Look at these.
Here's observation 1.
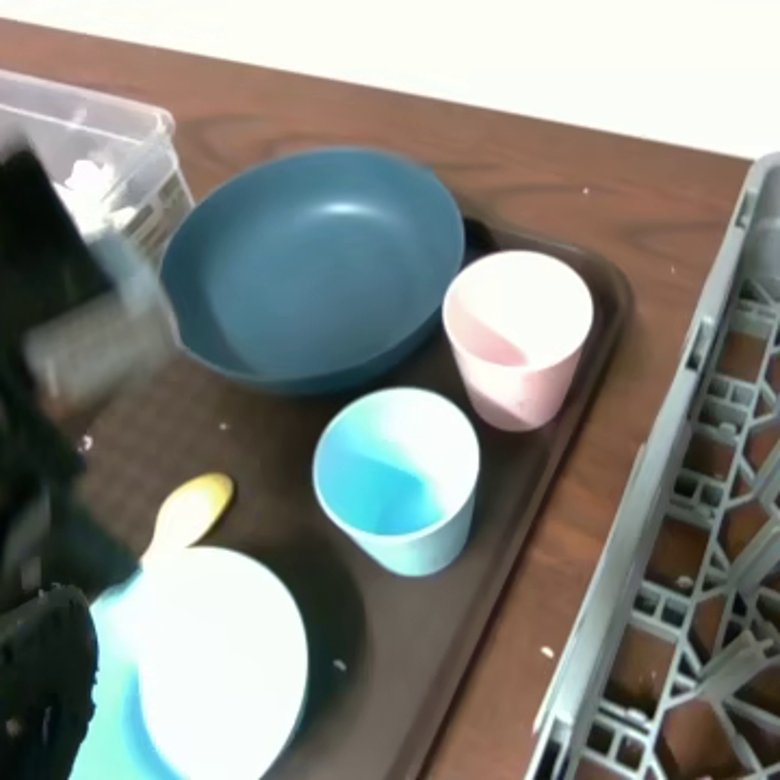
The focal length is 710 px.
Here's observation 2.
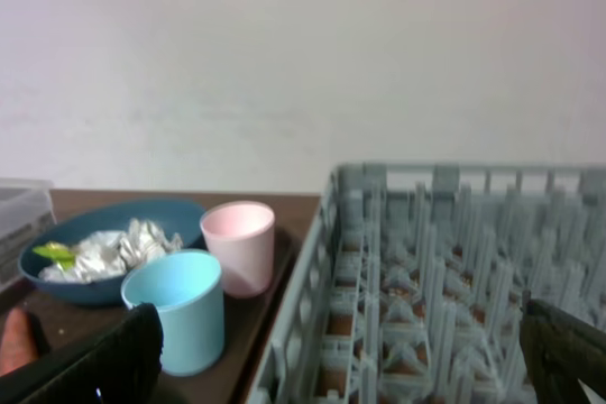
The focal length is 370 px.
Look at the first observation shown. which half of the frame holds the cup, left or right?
right

